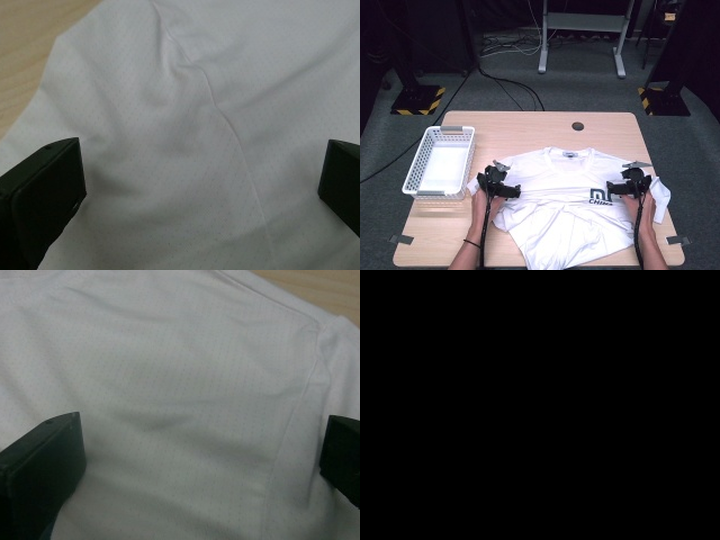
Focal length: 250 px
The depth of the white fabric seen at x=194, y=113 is 117 mm.
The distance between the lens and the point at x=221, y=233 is 97 mm.
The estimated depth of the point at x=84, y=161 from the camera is 110 mm.
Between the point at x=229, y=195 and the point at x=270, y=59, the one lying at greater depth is the point at x=270, y=59.
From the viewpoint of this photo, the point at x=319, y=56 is 127 mm away.
